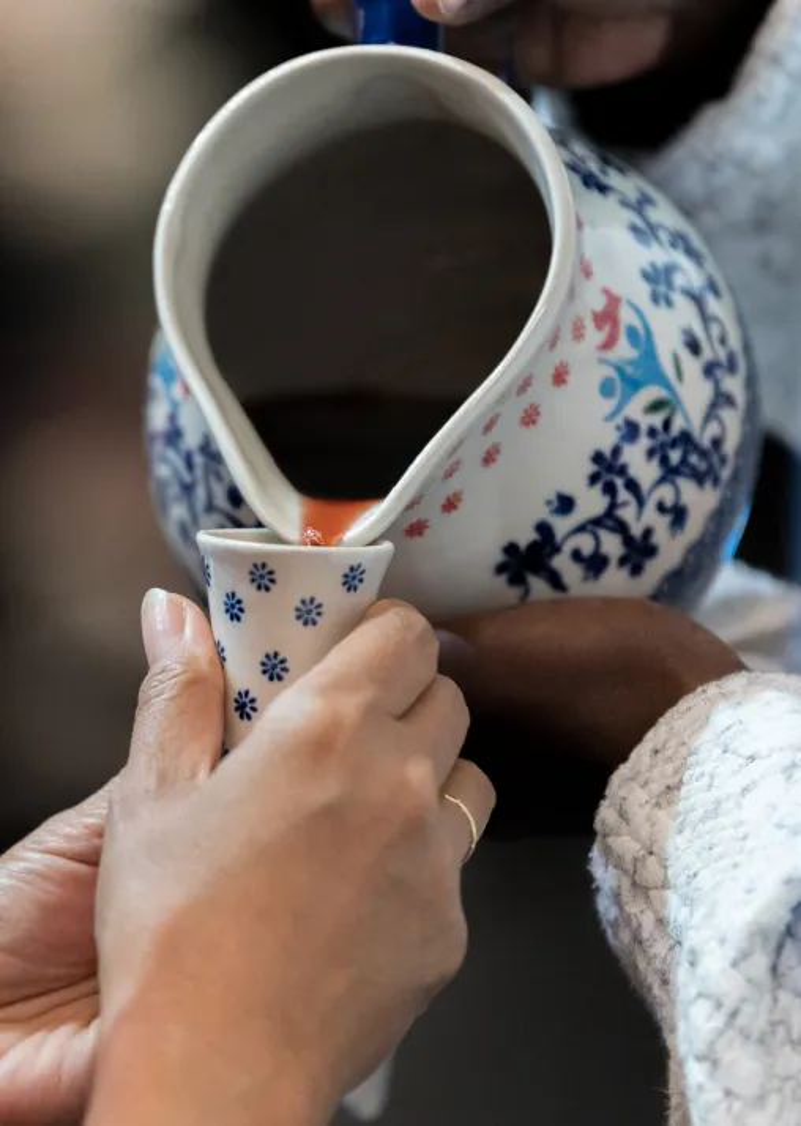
Prompt: Would you say the ceramic pitcher seen at 544,417 sits under 380 mm away from the camera?
Response: No.

Prompt: I want to know how far the small white cup seen at 281,611 is from the camera.
Response: 463 mm.

Prompt: Quick check: how far is the gold ring seen at 469,820 from the small white cup seen at 281,611?
Response: 80 mm.

